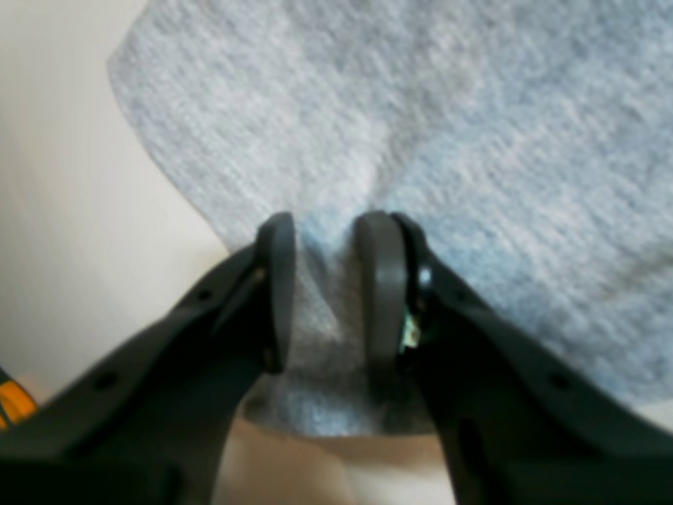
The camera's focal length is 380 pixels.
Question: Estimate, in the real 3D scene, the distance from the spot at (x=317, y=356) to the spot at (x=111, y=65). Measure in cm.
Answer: ~12 cm

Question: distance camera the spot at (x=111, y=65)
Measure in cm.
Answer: Estimated at 13 cm.

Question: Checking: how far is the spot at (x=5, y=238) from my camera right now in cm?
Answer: About 21 cm from the camera.

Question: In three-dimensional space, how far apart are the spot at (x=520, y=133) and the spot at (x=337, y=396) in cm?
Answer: ~10 cm

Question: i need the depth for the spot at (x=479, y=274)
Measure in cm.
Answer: It's roughly 10 cm from the lens.

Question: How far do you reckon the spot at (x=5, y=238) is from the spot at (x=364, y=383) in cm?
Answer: It's about 22 cm.

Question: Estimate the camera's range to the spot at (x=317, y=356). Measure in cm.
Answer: It's 14 cm away.

